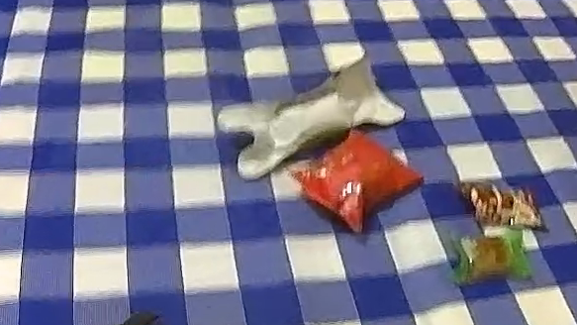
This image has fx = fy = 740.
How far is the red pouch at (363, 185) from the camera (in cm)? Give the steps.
True size ≈ 4.0 cm
Opposite edges: (333, 148), (380, 206)
Size in pixels = √((380 - 333)² + (206 - 148)²) = 75 px
Distance from the camera = focal length · true size / size in pixels = 740 · 4.0 / 75 = 39.5 cm
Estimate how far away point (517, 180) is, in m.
0.438
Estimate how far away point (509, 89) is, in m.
0.504
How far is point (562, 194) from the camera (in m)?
0.434
